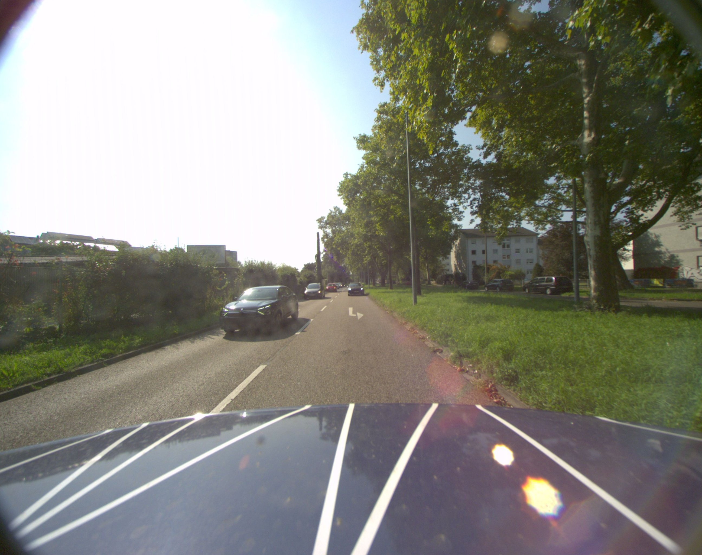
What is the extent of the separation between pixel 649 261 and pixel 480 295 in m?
26.1

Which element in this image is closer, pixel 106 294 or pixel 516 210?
pixel 106 294

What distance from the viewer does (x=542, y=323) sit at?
22.0 feet

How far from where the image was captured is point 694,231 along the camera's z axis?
23.2 meters

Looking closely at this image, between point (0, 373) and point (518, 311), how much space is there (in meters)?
13.0

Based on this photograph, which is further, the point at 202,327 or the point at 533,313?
the point at 202,327

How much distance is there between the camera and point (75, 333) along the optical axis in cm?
684

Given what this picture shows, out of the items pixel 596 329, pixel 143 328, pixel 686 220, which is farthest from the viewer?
pixel 686 220

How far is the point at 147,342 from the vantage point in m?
6.61

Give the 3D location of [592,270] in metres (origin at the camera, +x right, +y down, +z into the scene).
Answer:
(7.86, -0.33, 8.05)

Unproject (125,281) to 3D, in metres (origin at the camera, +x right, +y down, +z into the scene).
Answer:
(-7.79, 0.04, 8.46)

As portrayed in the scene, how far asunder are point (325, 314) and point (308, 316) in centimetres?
86

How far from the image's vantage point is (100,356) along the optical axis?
17.9 ft

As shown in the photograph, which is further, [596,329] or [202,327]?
[202,327]

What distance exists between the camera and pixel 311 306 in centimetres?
1729

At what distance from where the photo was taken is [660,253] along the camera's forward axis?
25790 millimetres

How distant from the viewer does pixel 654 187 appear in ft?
70.6

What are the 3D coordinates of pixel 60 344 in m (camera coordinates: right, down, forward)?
(-7.11, 1.57, 6.00)

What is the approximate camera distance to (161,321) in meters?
9.85

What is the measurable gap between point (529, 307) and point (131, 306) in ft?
49.2

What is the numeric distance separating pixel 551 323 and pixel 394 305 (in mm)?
6663

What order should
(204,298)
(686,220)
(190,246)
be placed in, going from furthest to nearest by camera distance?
(686,220) > (190,246) > (204,298)

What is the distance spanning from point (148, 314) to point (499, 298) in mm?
16642
